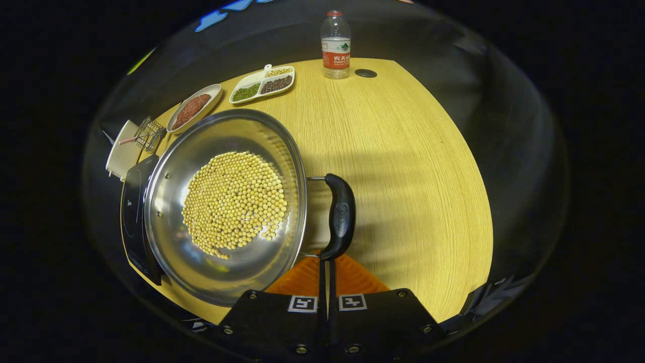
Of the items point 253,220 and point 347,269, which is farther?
point 253,220

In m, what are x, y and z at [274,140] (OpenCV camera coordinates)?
(-0.058, -0.061, 0.180)

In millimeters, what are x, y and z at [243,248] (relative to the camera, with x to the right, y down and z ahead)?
(-103, 92, 176)

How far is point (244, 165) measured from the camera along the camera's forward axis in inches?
8.47

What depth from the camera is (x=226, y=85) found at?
35.2 cm

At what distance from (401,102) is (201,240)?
17.69 inches

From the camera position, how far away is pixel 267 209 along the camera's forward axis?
19.2 cm

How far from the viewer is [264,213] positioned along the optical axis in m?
0.191

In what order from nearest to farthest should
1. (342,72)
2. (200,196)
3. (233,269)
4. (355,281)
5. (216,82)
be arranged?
(355,281), (233,269), (200,196), (342,72), (216,82)

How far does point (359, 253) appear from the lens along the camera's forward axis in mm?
174

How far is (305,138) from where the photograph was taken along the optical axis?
0.799 ft

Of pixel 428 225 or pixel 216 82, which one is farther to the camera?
pixel 216 82

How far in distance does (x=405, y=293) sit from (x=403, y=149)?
0.719 feet

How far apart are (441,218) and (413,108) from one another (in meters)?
0.236

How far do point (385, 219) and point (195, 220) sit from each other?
0.914ft

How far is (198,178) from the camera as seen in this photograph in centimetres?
21.3

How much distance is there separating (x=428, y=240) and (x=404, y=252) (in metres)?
0.040

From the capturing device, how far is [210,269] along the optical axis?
0.506 feet

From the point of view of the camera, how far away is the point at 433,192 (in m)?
0.191

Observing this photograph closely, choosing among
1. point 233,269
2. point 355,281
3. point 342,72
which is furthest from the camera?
point 342,72

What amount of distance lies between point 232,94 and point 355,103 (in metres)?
0.295

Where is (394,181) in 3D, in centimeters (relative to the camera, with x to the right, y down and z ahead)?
(9.6, -0.6, 20.3)

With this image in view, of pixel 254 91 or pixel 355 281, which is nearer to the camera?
pixel 355 281
